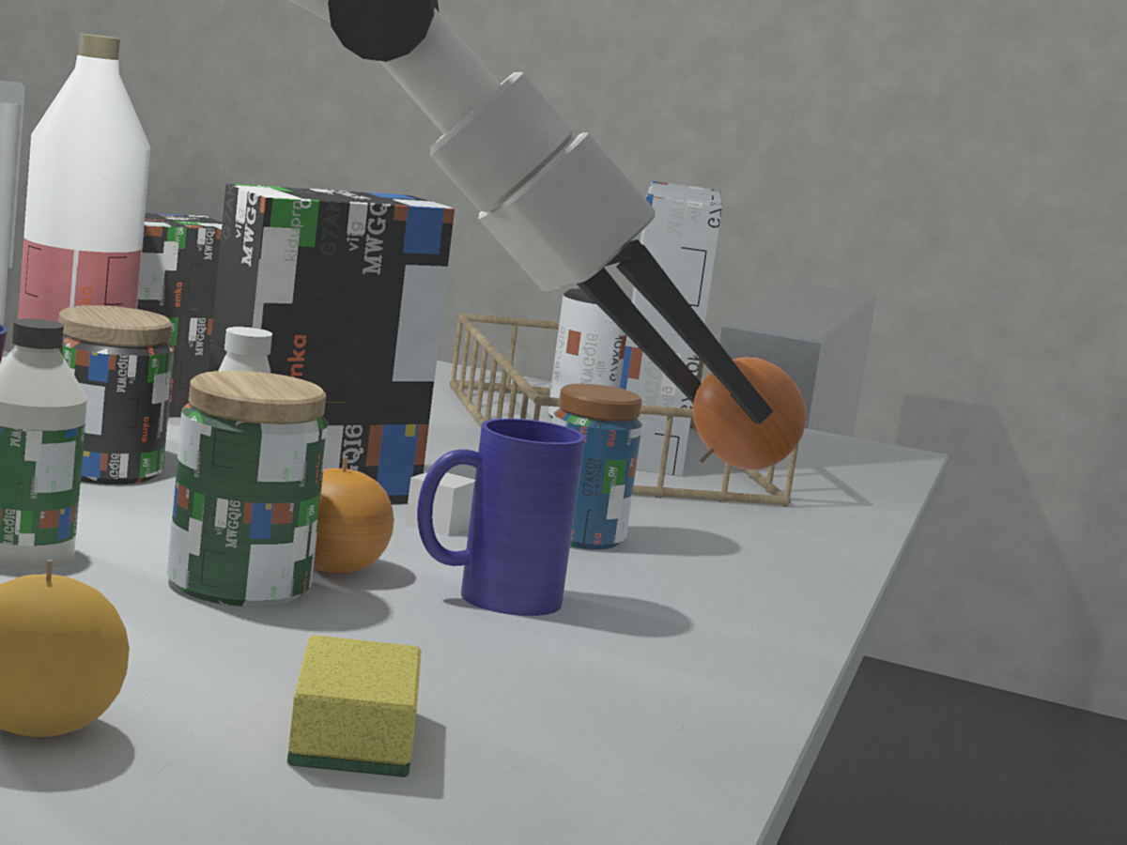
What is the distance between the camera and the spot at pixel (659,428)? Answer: 1.65m
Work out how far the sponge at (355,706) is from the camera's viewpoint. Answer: 0.94m
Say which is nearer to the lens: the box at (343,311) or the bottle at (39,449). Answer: the bottle
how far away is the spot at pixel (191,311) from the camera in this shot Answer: 1.61m
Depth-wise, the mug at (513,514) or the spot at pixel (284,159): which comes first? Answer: the mug at (513,514)
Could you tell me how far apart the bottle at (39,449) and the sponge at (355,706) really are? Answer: 0.34m
